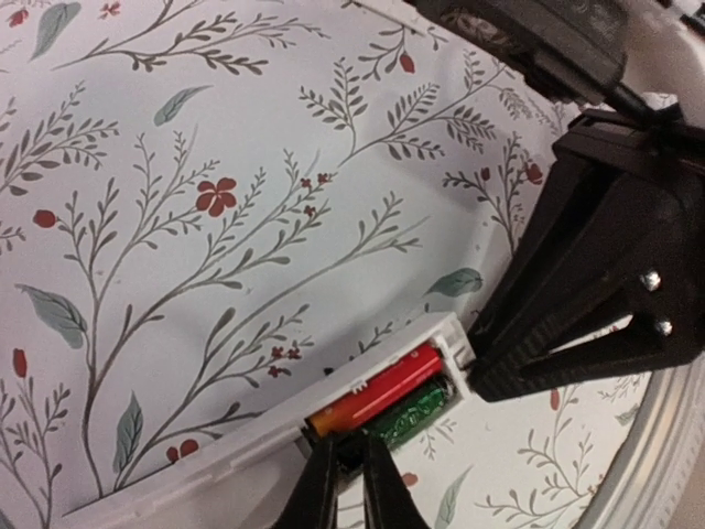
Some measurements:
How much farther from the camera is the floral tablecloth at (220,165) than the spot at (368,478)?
0.046 m
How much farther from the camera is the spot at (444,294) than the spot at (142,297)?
0.033 m
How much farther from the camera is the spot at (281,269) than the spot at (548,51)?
0.058 m
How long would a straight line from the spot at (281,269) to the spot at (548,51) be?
0.098 m
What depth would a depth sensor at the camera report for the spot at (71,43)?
0.106 m
